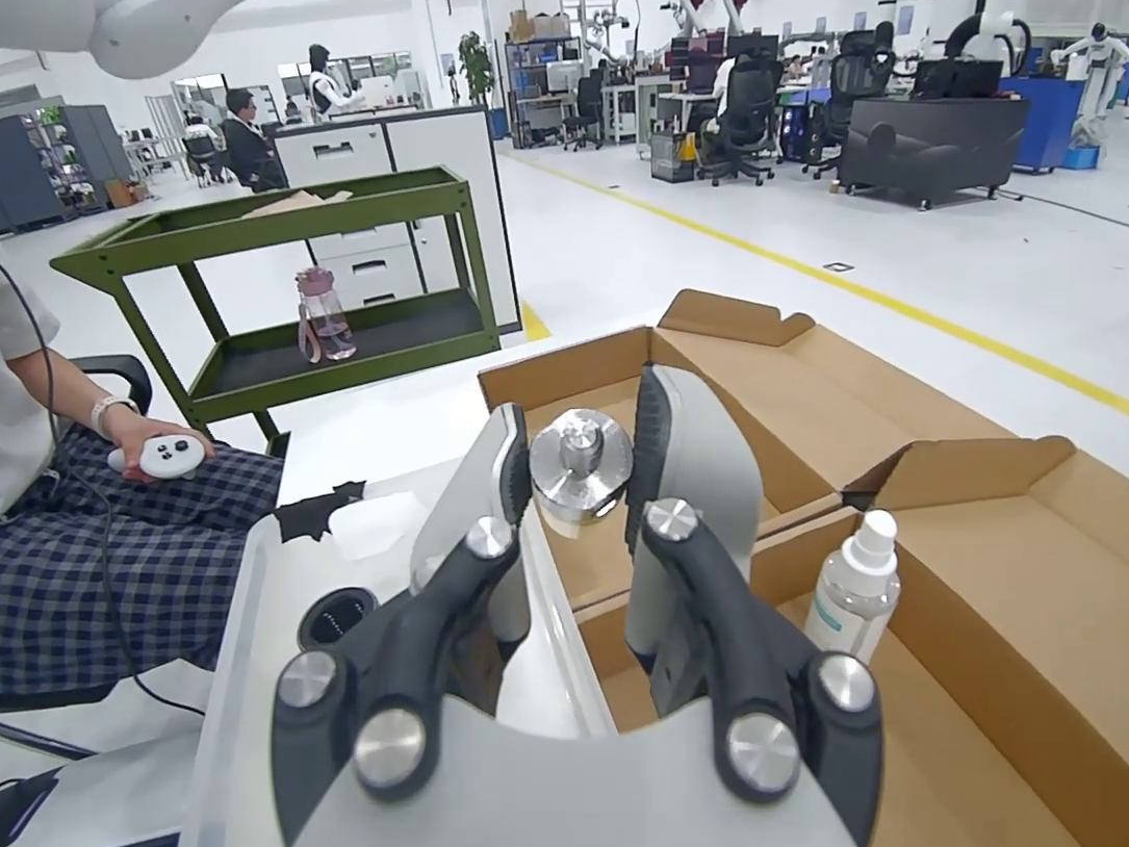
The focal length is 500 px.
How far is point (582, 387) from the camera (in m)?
0.60
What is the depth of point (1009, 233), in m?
2.89
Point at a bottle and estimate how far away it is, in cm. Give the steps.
Position in the image: (855, 587)
Endpoints: (821, 570), (899, 596)
Apparent size = sqrt((899 - 821)**2 + (596 - 570)**2) = 82 px
True size ~ 4.0 cm
Distance = focal length * true size / apparent size = 500 * 4.0 / 82 = 24.4 cm
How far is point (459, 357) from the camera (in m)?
1.13
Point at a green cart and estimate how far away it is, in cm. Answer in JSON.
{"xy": [298, 234], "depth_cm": 89.3}
